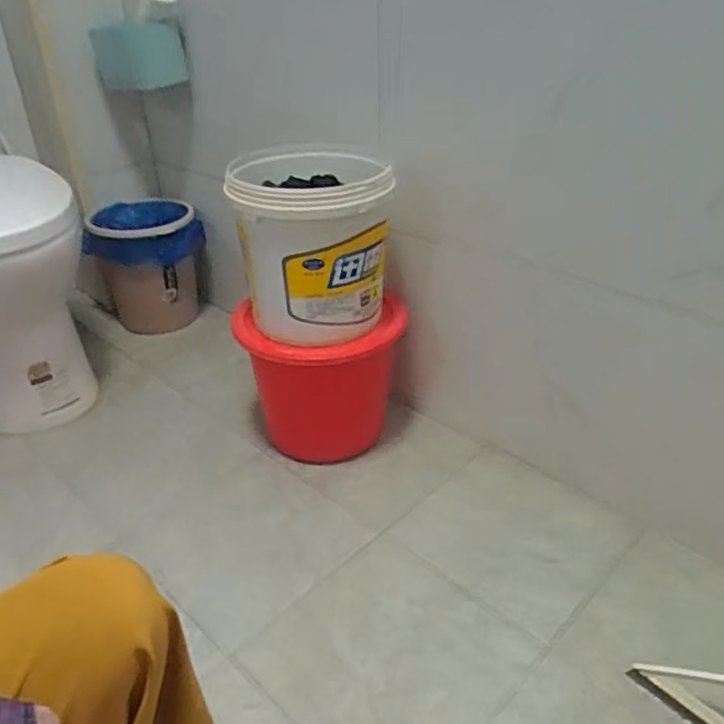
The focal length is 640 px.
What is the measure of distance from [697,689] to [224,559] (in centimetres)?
69.5

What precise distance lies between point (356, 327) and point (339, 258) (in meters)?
0.140

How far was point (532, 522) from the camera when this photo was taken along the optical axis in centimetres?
108.1

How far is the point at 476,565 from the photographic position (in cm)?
99.9

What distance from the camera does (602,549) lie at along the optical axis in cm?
102.4

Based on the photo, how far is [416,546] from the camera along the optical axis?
102.7 centimetres

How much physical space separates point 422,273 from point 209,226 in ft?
2.579

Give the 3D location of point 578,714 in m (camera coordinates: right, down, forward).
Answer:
(0.273, 0.445, 0.803)

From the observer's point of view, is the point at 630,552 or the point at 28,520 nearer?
the point at 630,552

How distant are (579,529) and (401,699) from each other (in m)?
0.426

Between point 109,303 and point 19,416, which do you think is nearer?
point 19,416

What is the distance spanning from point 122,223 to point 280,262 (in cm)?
80.5

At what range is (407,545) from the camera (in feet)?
3.378

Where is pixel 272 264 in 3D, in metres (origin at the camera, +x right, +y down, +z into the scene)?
(-0.148, -0.160, 1.050)

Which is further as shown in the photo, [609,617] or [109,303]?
[109,303]

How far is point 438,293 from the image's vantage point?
1.234 metres

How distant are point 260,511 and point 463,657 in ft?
1.398

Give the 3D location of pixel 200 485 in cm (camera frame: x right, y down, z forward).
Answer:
(-29.8, 22.7, 117.3)

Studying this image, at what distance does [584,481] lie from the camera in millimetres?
1172

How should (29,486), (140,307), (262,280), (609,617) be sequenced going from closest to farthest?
(609,617)
(262,280)
(29,486)
(140,307)

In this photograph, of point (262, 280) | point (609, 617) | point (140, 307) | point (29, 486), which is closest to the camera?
point (609, 617)

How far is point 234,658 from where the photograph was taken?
0.874 metres

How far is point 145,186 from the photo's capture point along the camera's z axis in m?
1.876
